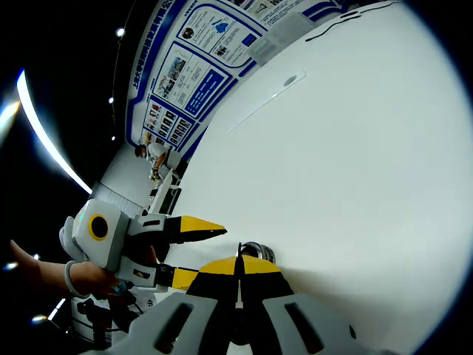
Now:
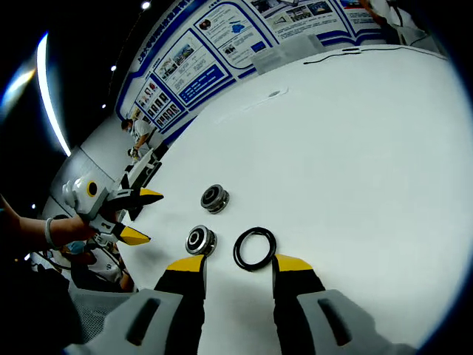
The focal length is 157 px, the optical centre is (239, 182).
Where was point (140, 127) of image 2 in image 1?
[156, 149]
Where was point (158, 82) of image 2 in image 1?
[160, 102]
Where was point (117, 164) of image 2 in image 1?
[141, 191]
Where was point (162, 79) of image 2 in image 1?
[164, 98]
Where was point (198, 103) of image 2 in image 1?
[207, 113]
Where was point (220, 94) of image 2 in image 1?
[226, 97]
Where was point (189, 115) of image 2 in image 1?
[201, 126]
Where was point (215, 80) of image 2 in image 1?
[217, 85]
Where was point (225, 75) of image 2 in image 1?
[225, 77]
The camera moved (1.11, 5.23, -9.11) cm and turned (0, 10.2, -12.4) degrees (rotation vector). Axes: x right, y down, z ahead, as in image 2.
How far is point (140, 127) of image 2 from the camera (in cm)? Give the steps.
Match in image 1: (156, 149)
Lens distortion: too large to triangulate
Depth ≈ 196.5 cm
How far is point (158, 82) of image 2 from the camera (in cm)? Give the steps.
Match in image 1: (160, 102)
Lens distortion: too large to triangulate
Depth ≈ 223.9 cm
